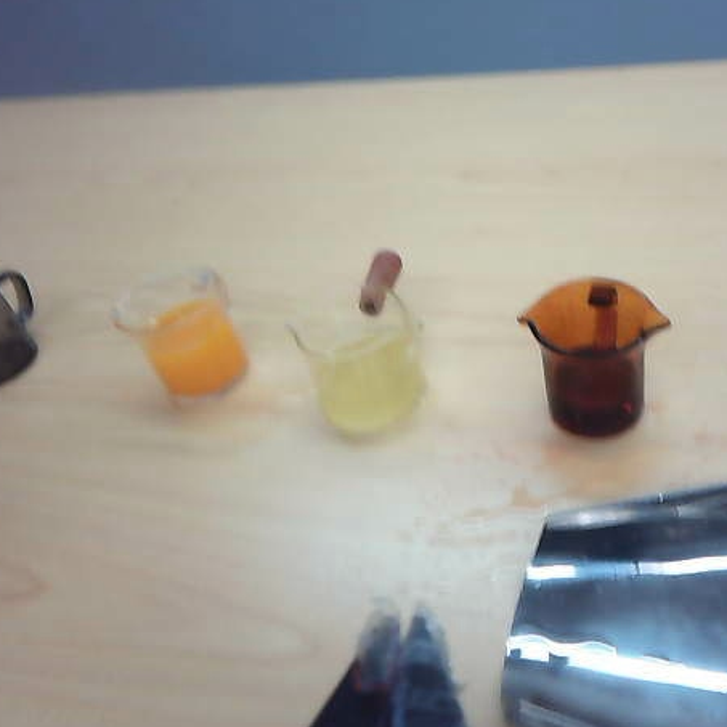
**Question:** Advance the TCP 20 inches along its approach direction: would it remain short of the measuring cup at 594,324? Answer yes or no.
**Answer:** No.

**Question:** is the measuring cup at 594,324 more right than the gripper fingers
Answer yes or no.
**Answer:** Yes.

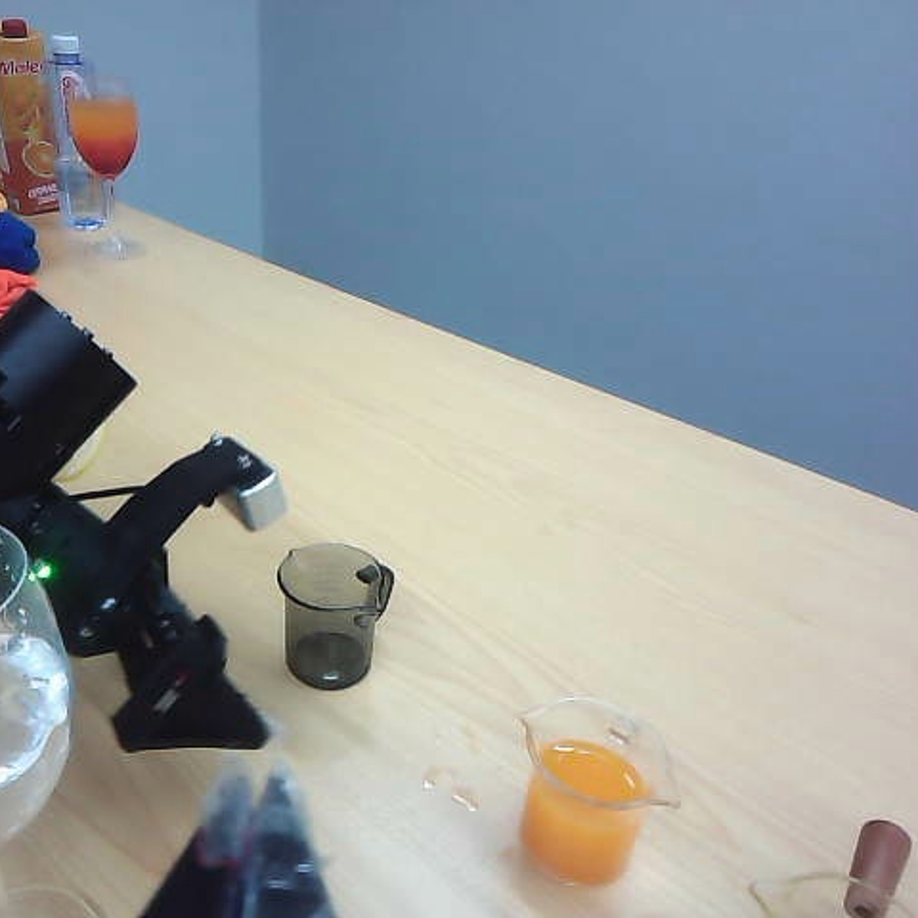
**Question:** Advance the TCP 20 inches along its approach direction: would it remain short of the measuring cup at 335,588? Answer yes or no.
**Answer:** No.

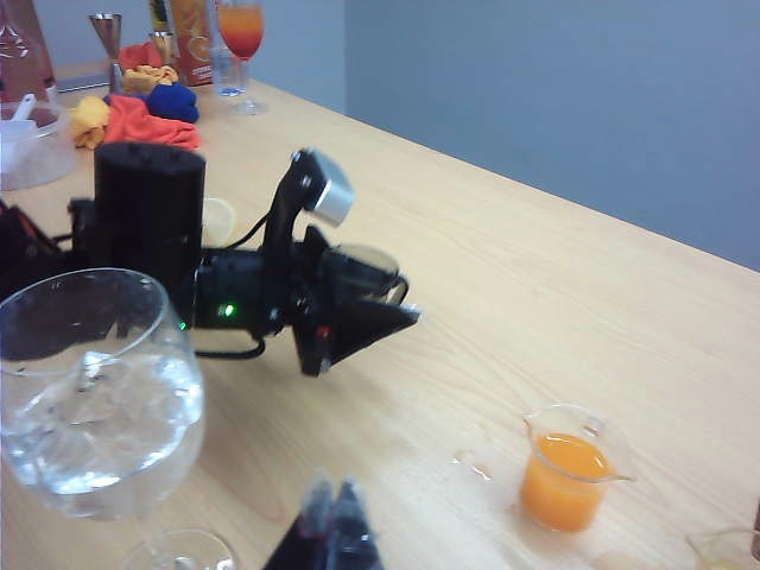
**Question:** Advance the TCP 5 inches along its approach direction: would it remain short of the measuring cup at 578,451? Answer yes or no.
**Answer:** Yes.

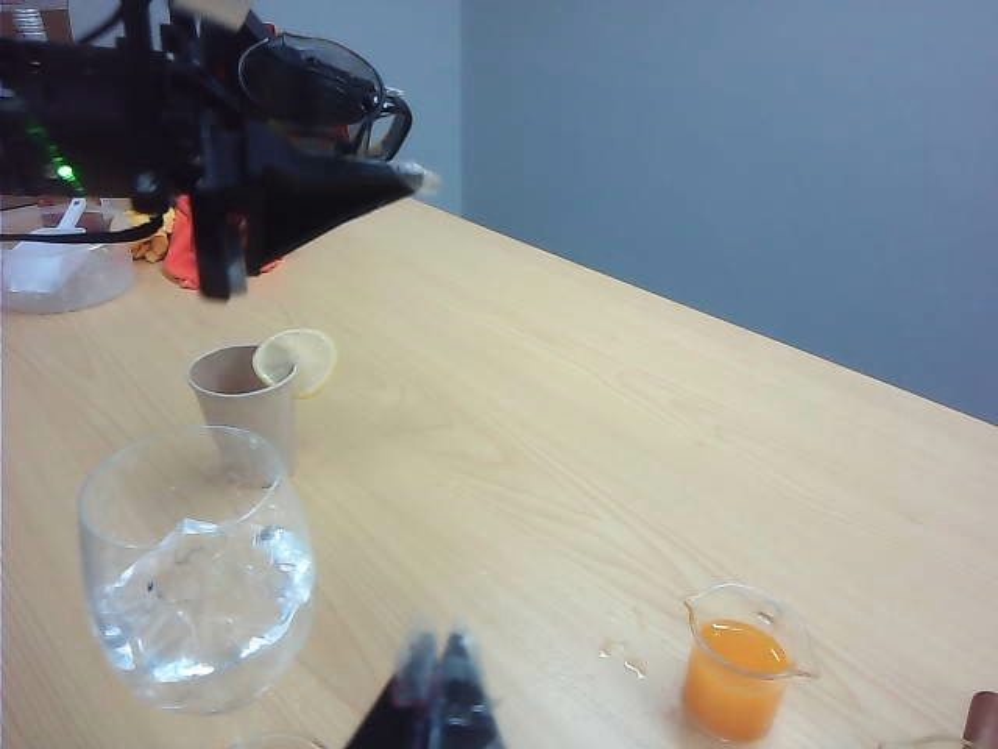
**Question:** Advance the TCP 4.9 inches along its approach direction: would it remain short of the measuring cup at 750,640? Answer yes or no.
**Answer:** Yes.

